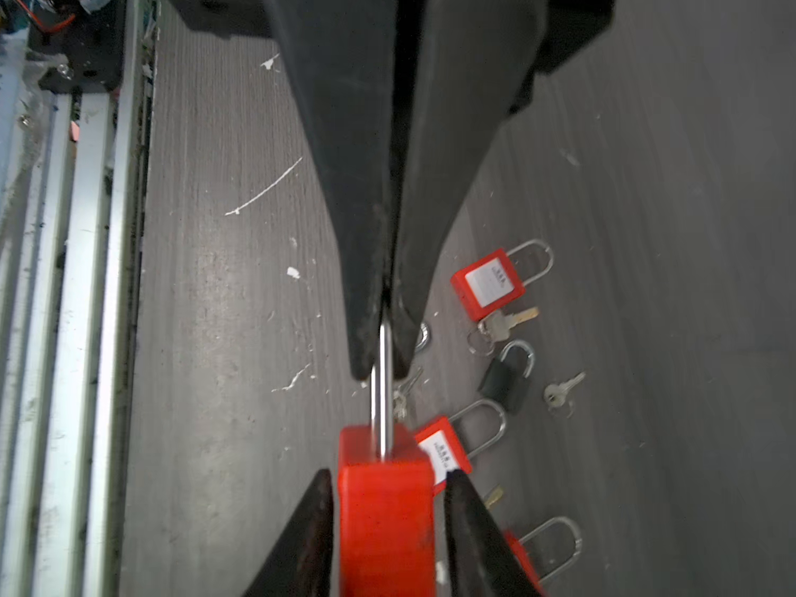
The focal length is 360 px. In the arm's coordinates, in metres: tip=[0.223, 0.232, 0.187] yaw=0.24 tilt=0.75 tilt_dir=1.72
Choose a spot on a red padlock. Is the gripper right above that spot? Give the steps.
Red padlock: pixel (384, 511)
Where the gripper would land: (388, 485)
Gap right in the image ~ -0.002 m
Gap up in the image ~ -0.001 m
Image right, in the arm's axes = (cos(yaw), sin(yaw)) = (cos(0.24), sin(0.24)) = (0.971, 0.238)
Image up, in the arm's axes = (-sin(yaw), cos(yaw)) = (-0.238, 0.971)
Move = gap right * image right + gap up * image up = -0.002 * (0.971, 0.238) + (-0.001) * (-0.238, 0.971) = (-0.002, -0.001) m
Target = tip + move = (0.223, 0.232) + (-0.002, -0.001) = (0.221, 0.231) m
Distance to move = sqrt((-0.002)**2 + (-0.001)**2) = 0.002 m
Lined up (within 0.02 m)? 0.002 < 0.02, so yes
